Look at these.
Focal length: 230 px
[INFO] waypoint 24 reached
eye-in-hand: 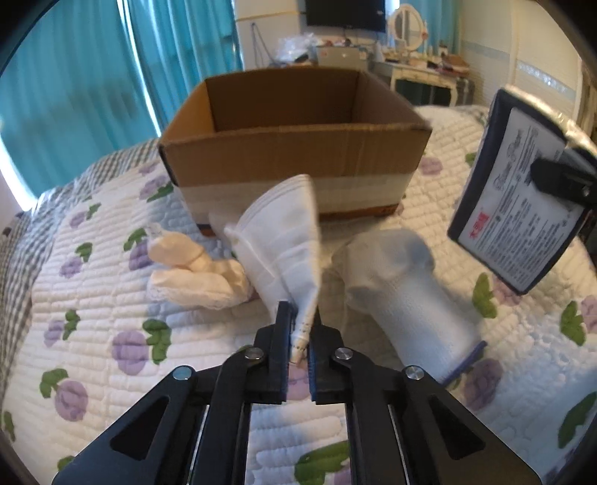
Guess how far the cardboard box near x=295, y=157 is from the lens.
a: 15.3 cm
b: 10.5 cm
a: 15.3 cm

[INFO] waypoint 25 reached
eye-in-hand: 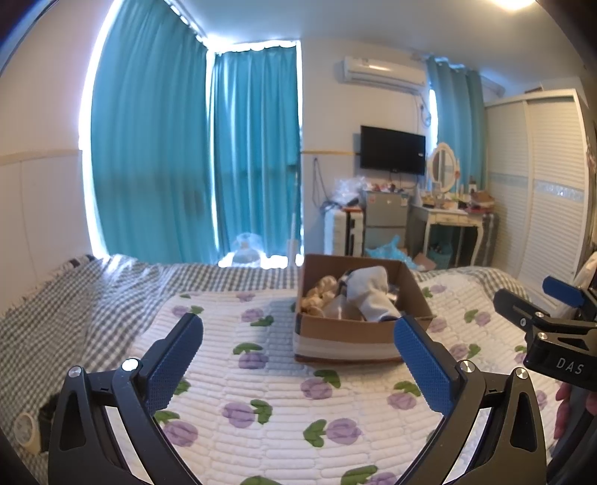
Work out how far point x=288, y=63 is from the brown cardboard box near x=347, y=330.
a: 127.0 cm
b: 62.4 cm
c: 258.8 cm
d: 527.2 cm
c: 258.8 cm

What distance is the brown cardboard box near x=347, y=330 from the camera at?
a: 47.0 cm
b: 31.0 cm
b: 31.0 cm

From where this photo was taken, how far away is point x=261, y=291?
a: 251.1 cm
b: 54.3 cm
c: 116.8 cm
b: 54.3 cm

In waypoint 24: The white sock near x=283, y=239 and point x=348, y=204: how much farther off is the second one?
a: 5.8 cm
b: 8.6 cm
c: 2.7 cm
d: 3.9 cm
b: 8.6 cm

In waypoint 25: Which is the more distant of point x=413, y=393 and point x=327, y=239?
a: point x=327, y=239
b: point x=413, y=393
a: point x=327, y=239

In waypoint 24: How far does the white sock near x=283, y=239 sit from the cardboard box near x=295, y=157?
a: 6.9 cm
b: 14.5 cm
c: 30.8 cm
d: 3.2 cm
a: 6.9 cm

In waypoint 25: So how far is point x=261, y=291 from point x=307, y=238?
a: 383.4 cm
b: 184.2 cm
b: 184.2 cm

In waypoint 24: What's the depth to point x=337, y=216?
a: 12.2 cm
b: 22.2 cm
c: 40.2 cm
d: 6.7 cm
b: 22.2 cm

